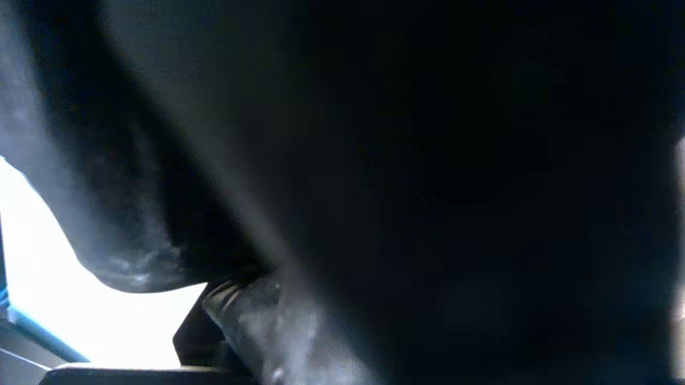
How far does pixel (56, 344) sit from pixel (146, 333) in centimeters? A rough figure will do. Approximately 10cm
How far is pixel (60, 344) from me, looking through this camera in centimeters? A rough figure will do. Approximately 30cm
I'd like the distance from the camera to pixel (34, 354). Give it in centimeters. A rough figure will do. Approximately 29cm
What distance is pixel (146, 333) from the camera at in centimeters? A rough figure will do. Approximately 27cm
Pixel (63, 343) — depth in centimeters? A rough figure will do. Approximately 30cm
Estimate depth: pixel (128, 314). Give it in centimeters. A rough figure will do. Approximately 27cm
